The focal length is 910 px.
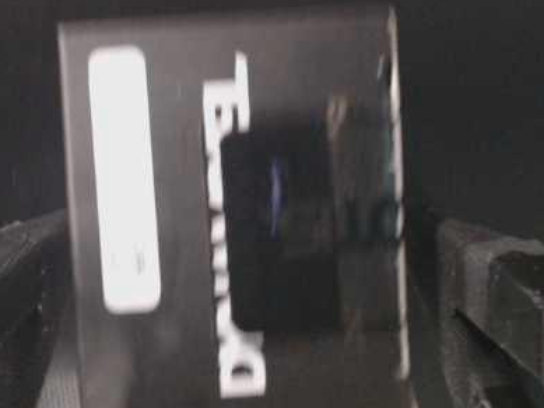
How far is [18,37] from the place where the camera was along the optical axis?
0.582ft

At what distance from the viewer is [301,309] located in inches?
5.03

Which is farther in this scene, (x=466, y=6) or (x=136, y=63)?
(x=466, y=6)

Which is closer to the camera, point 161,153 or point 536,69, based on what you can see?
point 161,153

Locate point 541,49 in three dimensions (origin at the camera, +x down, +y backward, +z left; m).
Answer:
(-0.031, -0.183, -0.054)

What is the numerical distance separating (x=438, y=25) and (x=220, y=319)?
86 mm

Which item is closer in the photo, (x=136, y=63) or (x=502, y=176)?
(x=136, y=63)

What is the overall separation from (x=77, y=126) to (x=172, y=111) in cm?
1.4

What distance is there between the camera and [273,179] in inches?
5.01

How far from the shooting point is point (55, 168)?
0.584ft

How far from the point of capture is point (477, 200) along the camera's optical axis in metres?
0.18

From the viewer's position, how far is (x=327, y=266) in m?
0.13

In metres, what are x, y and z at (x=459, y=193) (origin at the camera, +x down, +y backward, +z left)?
(-0.002, -0.182, -0.037)

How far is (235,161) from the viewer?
12.7 cm

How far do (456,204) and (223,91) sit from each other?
0.237ft

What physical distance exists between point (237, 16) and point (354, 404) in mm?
85

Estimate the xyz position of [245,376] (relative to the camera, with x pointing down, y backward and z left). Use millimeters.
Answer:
(24, -128, 4)

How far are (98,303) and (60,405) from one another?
5.8 cm

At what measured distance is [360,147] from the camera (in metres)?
0.13

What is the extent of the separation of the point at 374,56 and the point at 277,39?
0.045 feet

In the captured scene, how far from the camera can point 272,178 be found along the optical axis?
12.7 centimetres
